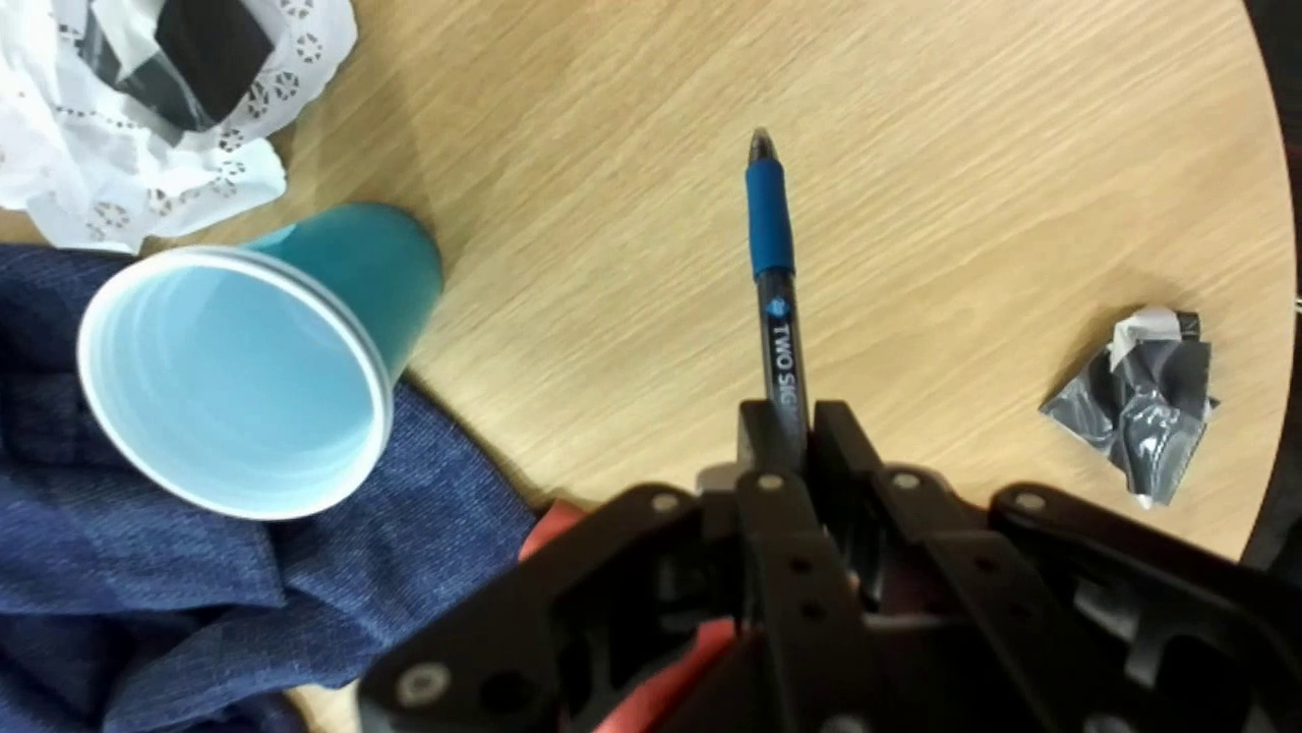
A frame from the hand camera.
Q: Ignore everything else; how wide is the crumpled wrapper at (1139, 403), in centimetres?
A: I'd say 6.6 centimetres.
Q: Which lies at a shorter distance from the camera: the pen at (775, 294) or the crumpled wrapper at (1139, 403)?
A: The closer one is the pen.
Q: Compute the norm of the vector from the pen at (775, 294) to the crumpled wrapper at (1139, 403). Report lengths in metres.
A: Roughly 0.250 metres.
